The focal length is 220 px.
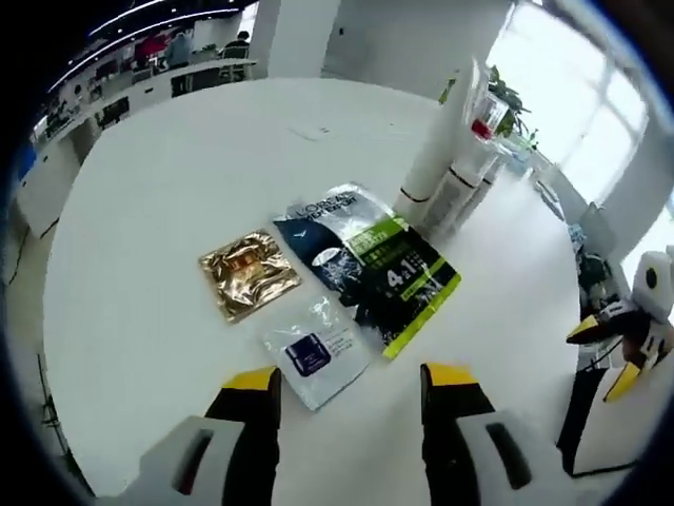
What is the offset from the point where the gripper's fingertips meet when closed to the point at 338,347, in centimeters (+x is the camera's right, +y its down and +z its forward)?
(-0.3, 0.4, 2.0)

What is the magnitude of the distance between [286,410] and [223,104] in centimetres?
57.5

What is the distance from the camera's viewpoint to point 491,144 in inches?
5.25

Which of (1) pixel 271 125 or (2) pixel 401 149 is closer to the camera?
(1) pixel 271 125

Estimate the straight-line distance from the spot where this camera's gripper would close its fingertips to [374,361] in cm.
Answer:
3.3

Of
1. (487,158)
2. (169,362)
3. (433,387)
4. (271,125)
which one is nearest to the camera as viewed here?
(433,387)

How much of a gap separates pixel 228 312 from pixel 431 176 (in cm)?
19.6

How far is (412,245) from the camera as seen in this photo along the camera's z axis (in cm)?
20.5

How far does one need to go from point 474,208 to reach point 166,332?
30.5 cm

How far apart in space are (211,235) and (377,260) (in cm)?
14.6

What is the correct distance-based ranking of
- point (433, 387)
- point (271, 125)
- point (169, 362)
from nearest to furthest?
point (433, 387)
point (169, 362)
point (271, 125)

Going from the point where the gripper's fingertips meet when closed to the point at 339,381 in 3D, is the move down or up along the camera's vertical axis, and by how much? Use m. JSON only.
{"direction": "down", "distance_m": 0.023}

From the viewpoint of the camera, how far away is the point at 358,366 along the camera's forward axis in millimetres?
140

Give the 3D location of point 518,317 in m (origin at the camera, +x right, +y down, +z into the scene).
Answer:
(0.207, 0.061, 0.205)

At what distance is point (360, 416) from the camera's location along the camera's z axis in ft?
0.395

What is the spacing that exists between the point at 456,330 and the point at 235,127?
422 mm

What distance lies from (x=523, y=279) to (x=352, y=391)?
0.289m

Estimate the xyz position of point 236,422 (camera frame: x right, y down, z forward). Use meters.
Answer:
(-0.040, 0.057, 0.059)

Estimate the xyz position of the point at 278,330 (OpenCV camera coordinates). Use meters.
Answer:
(-0.046, 0.042, 0.140)

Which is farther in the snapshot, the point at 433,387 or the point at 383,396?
the point at 383,396

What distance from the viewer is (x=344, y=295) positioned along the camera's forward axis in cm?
16.4

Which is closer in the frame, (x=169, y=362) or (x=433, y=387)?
(x=433, y=387)

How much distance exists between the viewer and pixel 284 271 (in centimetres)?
16.5

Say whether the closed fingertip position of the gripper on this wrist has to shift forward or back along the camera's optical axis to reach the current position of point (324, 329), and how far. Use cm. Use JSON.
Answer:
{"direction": "forward", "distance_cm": 2.4}

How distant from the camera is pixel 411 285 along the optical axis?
0.181 m

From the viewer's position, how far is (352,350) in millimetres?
145

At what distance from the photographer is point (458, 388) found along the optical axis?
7.6 cm
